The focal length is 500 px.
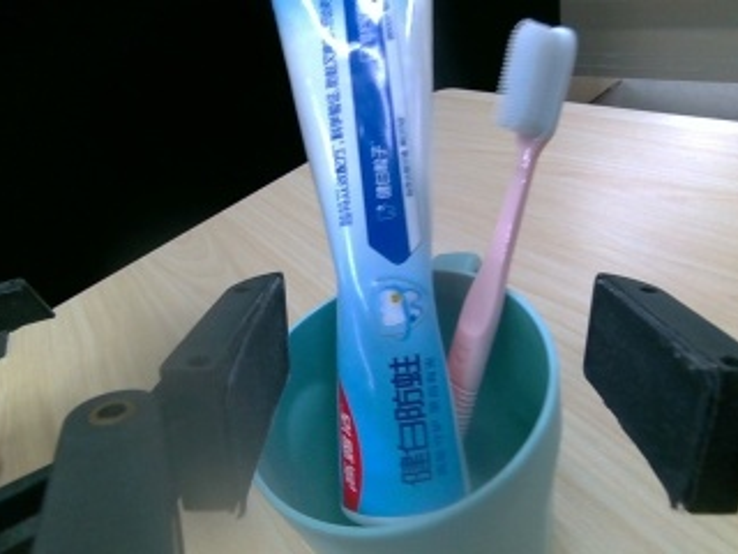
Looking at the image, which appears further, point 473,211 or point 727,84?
point 727,84

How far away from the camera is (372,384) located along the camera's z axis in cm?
12.7

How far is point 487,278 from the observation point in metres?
0.140

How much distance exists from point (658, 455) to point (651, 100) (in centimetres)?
153.4

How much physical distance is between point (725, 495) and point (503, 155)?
0.380 m

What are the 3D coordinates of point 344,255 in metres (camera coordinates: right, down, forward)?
(-0.005, -0.005, 0.116)

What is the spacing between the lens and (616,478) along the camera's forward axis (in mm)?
189

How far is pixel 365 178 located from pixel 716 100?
1.442m

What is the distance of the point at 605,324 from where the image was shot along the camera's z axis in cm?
9.4

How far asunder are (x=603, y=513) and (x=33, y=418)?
344mm

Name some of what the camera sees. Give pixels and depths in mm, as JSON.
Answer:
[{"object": "blue-and-white toothpaste tube", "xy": [379, 231], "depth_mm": 120}]

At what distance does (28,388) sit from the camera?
0.365 metres

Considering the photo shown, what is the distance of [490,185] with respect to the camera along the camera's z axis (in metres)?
0.388

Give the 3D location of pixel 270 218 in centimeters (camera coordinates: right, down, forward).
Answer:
(-8.9, -5.4, 46.2)

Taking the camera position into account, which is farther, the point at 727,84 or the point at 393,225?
the point at 727,84

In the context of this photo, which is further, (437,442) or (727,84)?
(727,84)

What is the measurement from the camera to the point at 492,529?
0.355 feet

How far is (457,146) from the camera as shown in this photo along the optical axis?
1.502ft
